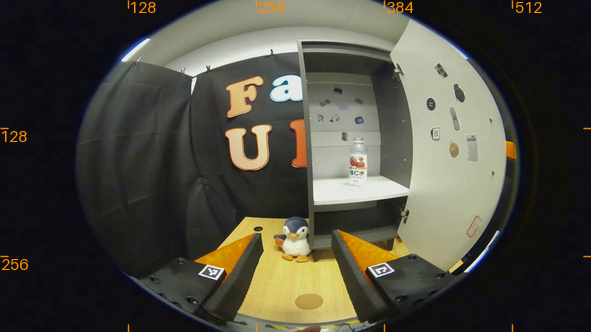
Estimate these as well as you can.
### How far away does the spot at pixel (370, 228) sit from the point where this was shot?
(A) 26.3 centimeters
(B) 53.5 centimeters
B

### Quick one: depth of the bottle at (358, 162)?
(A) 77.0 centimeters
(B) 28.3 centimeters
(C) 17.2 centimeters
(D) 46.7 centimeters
D

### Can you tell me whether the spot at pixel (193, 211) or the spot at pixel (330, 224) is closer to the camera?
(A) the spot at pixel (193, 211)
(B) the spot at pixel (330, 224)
B

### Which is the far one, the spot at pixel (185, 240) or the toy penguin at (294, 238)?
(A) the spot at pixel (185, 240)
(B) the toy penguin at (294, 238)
A

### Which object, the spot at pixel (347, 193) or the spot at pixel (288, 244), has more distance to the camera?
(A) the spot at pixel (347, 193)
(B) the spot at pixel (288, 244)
B

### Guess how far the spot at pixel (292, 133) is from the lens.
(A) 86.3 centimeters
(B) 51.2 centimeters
A

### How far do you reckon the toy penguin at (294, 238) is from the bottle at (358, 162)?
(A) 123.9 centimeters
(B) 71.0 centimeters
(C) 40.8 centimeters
C

